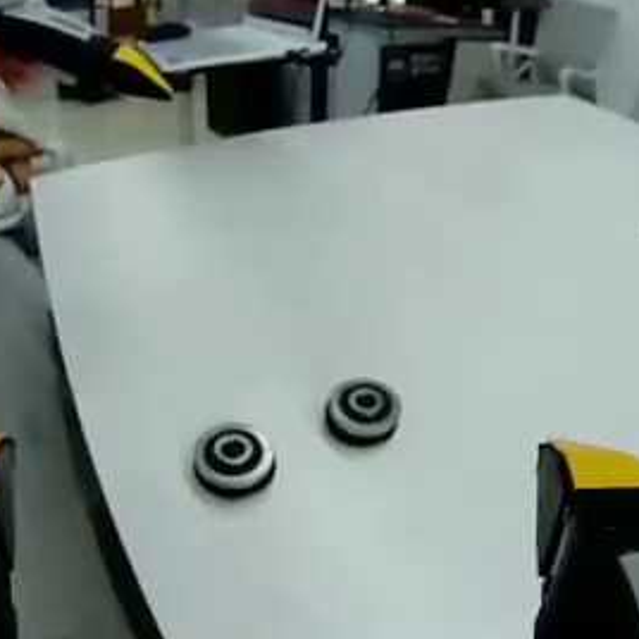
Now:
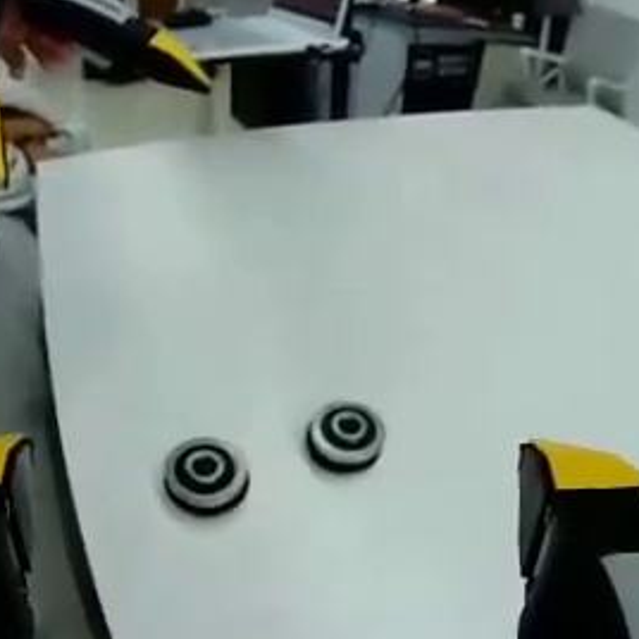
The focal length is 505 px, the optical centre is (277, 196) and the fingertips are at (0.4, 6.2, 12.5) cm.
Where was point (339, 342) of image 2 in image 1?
[345, 327]
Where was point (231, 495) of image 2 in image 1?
[259, 476]
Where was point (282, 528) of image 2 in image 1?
[307, 507]
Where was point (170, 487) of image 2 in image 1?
[199, 471]
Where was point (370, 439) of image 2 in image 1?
[387, 413]
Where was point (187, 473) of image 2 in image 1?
[215, 456]
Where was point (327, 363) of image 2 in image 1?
[336, 347]
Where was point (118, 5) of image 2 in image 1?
[81, 25]
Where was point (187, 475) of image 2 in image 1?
[216, 459]
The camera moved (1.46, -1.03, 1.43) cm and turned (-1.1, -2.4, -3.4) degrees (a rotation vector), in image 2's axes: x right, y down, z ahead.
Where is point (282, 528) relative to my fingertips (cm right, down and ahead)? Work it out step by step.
Same point in image 1: (307, 507)
Lens distortion: too large to triangulate
Estimated depth ≈ 21.5 cm
Right of the camera ≈ 0.2 cm
Down from the camera ≈ 16.7 cm
From the fingertips = (right, down, depth) - fingertips = (0.2, 16.7, 21.5) - (0.4, 6.2, 12.5) = (-0.2, 10.5, 9.0) cm
Would closing now pinch that exact spot? no
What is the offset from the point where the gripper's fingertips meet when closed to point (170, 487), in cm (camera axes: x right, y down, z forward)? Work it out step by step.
Same point in image 1: (199, 471)
Lens distortion: too large to triangulate
Estimated depth ≈ 21.6 cm
Right of the camera ≈ -5.3 cm
Down from the camera ≈ 14.4 cm
From the fingertips = (right, down, depth) - fingertips = (-5.3, 14.4, 21.6) - (0.4, 6.2, 12.5) = (-5.7, 8.2, 9.1) cm
Would closing now pinch that exact spot? no
